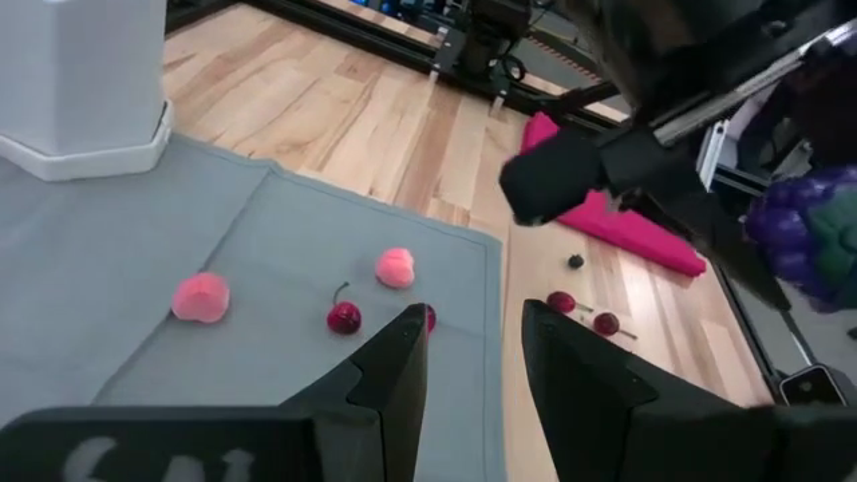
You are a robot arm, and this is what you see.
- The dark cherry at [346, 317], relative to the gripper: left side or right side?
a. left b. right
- a. left
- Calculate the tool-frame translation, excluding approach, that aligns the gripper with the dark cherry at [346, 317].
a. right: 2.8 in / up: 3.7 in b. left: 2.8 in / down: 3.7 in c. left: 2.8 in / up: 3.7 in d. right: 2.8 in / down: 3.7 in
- b. left: 2.8 in / down: 3.7 in
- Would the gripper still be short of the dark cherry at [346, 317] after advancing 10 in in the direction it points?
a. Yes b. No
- b. No
